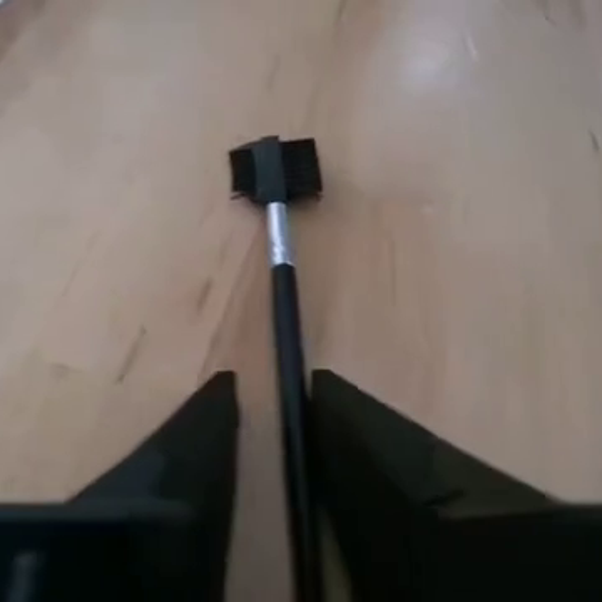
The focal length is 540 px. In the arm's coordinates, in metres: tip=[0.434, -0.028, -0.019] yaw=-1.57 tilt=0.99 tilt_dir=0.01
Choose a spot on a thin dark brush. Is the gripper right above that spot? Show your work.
Thin dark brush: pixel (278, 286)
Going straight down, the gripper lands at: (278, 400)
Offset right in the picture: about 0.000 m
Offset up in the picture: about 0.012 m
Picture right, in the arm's axes = (cos(yaw), sin(yaw)) = (cos(-1.57), sin(-1.57)) = (0.001, -1.000)
Picture up, in the arm's axes = (-sin(yaw), cos(yaw)) = (1.000, 0.001)
Move = offset right * picture right + offset up * picture up = 0.000 * (0.001, -1.000) + 0.012 * (1.000, 0.001) = (0.012, 0.000) m
Goal = tip + move = (0.434, -0.028) + (0.012, 0.000) = (0.446, -0.028) m
Distance to move = sqrt(0.012^2 + 0.000^2) = 0.012 m
Lined up (within 0.02 m)? 0.012 < 0.02, so yes
